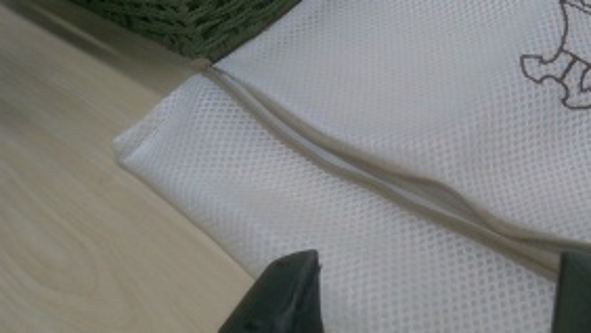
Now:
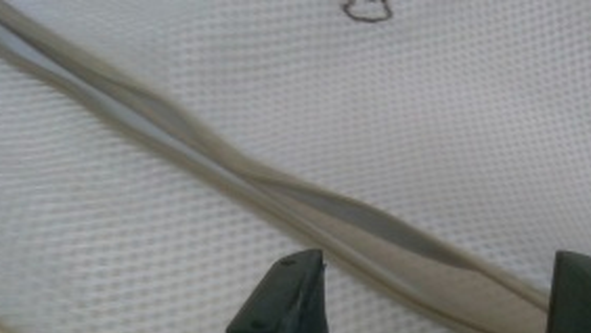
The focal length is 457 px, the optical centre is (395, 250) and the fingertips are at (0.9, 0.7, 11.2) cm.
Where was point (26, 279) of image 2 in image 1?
[347, 320]
